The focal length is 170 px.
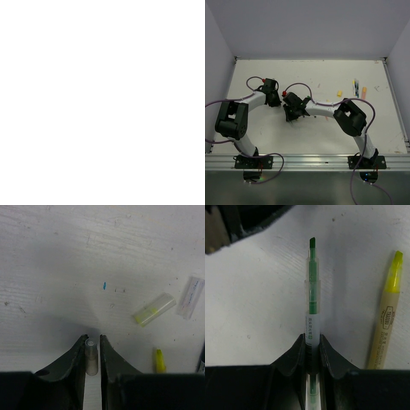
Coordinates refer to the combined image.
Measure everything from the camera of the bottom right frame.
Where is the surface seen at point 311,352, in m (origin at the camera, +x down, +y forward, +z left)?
(0.031, 0.117, -0.003)

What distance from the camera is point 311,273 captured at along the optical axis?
0.113 m

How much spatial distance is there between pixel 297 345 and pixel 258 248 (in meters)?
0.091

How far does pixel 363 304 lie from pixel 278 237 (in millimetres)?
85

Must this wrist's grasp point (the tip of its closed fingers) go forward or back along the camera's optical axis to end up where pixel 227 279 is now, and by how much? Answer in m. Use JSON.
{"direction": "forward", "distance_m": 0.022}

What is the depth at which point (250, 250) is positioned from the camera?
14.9 centimetres

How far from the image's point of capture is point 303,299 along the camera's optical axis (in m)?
0.144

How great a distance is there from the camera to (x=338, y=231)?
0.381ft

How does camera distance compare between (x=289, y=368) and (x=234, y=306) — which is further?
(x=234, y=306)

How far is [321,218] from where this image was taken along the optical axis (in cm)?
11.8

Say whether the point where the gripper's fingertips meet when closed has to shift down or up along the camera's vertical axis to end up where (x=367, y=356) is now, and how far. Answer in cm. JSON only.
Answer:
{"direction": "down", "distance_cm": 2.1}

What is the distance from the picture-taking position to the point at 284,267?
0.141 meters

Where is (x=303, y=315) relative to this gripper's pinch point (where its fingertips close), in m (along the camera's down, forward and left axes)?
(-0.013, 0.001, 0.009)

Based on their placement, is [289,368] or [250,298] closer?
[289,368]

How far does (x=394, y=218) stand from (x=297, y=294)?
87mm

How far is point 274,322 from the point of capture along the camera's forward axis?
0.165m

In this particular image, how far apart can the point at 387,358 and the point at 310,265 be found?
96mm

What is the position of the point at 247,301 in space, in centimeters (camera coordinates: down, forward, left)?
(-0.6, 17.0, 6.0)

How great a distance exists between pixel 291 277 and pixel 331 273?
3.5 cm

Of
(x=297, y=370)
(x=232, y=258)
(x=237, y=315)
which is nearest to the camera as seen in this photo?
(x=297, y=370)

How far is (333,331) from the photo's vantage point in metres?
0.143

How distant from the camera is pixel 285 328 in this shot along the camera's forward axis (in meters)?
0.162

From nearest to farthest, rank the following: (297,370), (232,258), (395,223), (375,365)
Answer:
(297,370) → (395,223) → (375,365) → (232,258)

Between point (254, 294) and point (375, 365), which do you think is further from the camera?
point (254, 294)

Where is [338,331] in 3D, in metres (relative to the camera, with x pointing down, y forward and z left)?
(0.021, 0.141, -0.026)

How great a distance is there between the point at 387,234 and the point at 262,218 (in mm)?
79

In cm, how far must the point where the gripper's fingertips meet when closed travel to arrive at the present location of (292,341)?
2.7
